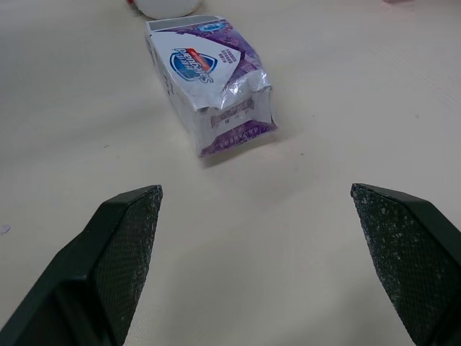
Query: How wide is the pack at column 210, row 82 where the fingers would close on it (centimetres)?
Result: approx. 6.2 centimetres
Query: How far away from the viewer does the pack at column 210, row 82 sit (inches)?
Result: approx. 6.2 inches
